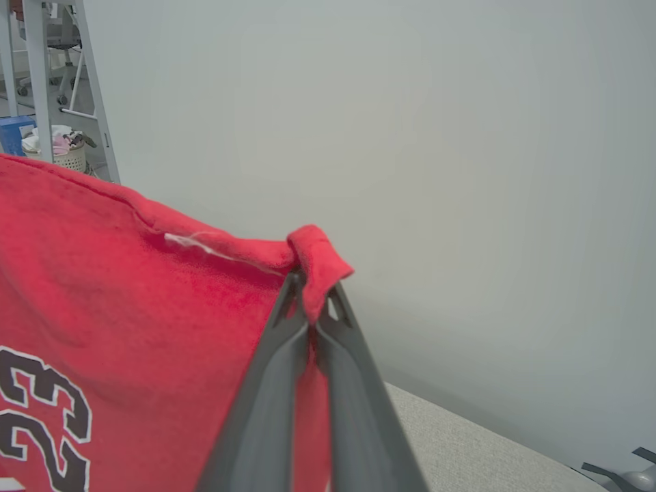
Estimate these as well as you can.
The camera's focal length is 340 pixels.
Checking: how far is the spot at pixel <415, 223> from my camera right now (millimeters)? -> 497
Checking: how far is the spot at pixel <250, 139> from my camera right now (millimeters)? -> 558
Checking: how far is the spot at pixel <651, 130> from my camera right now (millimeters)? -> 341
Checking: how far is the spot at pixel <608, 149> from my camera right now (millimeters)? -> 363
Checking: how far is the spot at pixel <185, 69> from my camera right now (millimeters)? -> 549
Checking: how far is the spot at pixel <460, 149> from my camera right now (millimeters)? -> 426
